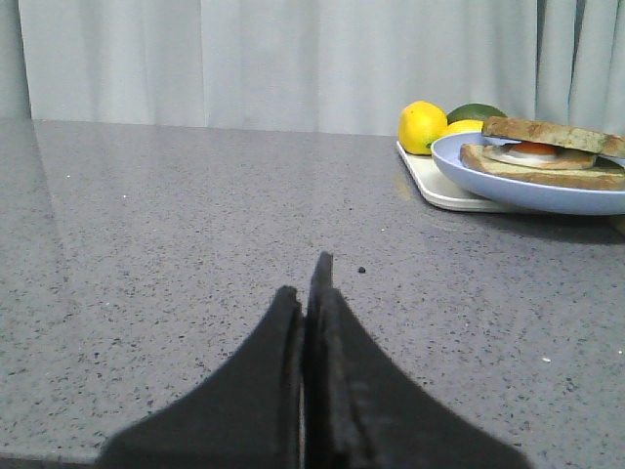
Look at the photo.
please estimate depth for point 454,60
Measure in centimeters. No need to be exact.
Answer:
74 cm
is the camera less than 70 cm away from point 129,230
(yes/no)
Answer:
Yes
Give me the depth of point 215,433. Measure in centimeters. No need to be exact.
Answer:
6 cm
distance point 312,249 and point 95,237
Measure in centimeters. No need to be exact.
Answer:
17 cm
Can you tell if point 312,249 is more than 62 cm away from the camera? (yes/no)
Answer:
No
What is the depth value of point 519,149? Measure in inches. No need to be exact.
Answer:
18 in
